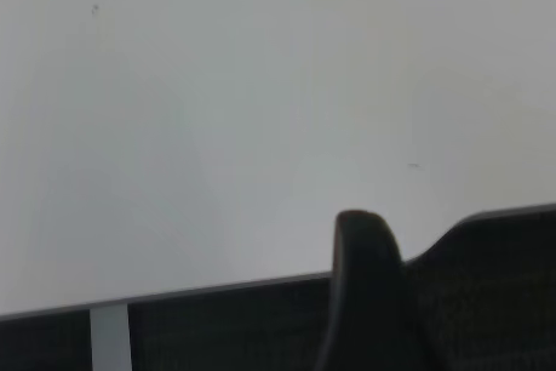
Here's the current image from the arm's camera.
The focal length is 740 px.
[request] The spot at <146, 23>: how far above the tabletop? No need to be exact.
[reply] 0.00 metres
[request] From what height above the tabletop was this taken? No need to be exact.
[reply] 0.47 metres
